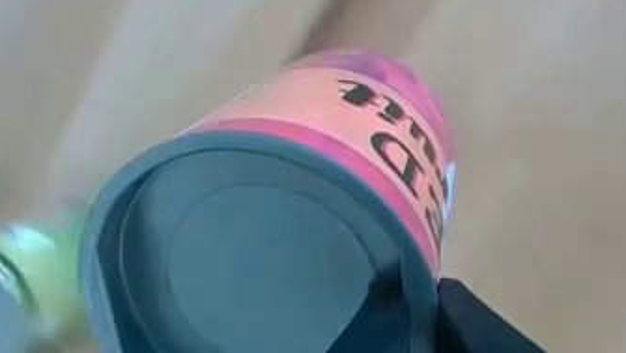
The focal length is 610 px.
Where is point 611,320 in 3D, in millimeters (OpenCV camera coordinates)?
(166, 80, 320)

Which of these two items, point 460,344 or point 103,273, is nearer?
point 460,344

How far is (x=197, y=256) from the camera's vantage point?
11.6 centimetres

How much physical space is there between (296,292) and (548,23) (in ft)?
0.857

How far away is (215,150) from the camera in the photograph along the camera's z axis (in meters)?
0.098

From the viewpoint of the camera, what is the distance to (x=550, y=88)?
1.045 ft

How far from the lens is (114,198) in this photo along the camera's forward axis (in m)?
0.106

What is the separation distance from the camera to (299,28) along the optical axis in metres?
0.309

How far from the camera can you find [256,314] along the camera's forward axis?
117 mm

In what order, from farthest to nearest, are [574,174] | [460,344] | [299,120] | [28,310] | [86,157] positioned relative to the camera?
1. [86,157]
2. [574,174]
3. [28,310]
4. [299,120]
5. [460,344]

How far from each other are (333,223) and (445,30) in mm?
250

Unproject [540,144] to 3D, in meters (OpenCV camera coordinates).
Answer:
(0.125, -0.017, 0.322)

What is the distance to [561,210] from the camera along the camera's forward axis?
323mm

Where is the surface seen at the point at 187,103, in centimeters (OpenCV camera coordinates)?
(-6.5, -3.8, 32.8)

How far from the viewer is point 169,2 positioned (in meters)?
0.325

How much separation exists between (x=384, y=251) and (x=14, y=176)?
316mm

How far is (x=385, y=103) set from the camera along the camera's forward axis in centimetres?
12.1

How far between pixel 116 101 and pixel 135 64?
0.076 feet

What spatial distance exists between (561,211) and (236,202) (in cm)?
26.0

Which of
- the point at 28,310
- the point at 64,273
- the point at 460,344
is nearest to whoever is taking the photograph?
the point at 460,344

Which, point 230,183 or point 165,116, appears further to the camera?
point 165,116

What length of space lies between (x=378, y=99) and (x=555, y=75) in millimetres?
231

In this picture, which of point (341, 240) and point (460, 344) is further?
point (341, 240)
